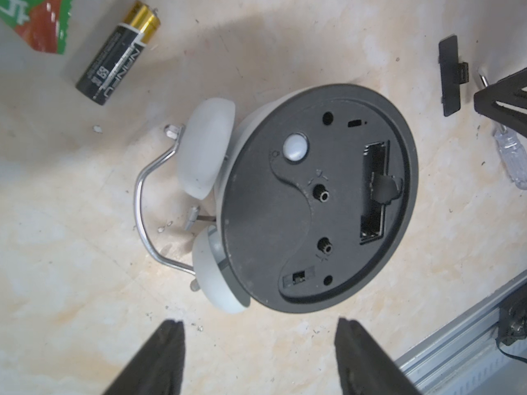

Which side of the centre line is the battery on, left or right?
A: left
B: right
A

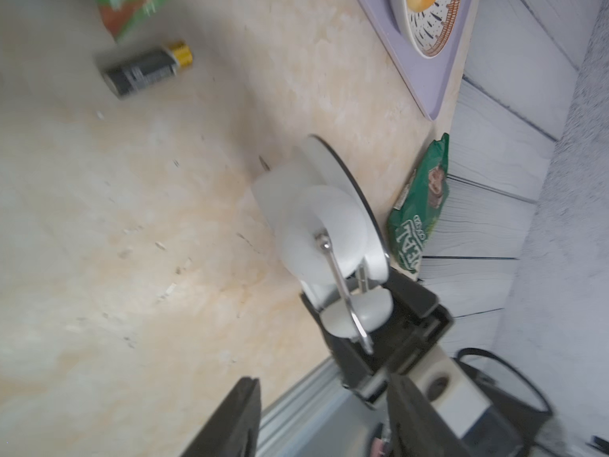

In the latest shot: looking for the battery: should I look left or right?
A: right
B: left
B

